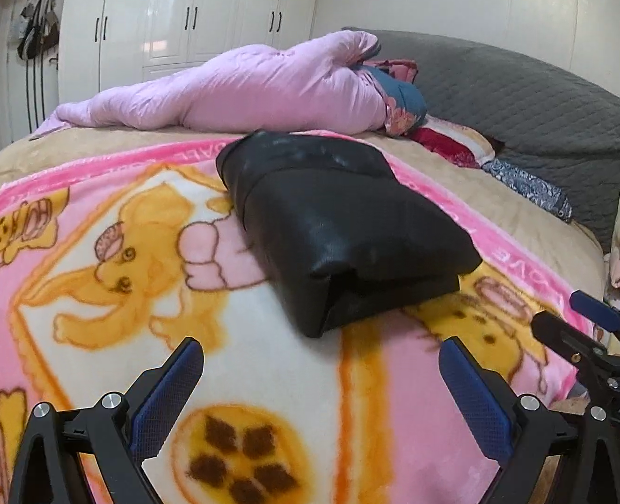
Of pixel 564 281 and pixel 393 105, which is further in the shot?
pixel 393 105

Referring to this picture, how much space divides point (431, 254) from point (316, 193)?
115mm

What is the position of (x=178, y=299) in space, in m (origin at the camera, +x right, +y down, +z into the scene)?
(-0.129, 0.045, 0.259)

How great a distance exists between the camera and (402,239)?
225 millimetres

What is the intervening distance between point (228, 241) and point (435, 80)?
1454 millimetres

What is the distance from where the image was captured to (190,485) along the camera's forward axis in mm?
123

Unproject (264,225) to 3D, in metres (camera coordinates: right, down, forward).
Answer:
(-0.042, -0.025, 0.264)

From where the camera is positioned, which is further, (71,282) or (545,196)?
(545,196)

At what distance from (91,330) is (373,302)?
0.885ft

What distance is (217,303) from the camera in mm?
262

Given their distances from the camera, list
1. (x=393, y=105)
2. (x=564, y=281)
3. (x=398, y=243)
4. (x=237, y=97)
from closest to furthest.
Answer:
(x=398, y=243), (x=564, y=281), (x=237, y=97), (x=393, y=105)

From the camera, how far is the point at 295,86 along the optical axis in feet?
2.40

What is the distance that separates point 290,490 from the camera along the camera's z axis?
0.13 m

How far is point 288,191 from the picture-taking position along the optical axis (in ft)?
0.85

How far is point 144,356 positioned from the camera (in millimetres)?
199

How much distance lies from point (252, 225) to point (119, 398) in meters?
0.24

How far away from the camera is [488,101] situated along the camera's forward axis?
100.8cm

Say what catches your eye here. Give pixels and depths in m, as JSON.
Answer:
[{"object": "folded black garment", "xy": [342, 226], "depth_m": 0.219}, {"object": "grey quilted headboard", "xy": [530, 104], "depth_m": 0.837}, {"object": "tan bedspread", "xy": [483, 188], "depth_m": 0.719}, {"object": "pink cartoon blanket", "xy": [273, 409], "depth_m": 0.179}, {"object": "rumpled lilac quilt", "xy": [244, 95], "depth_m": 0.723}]
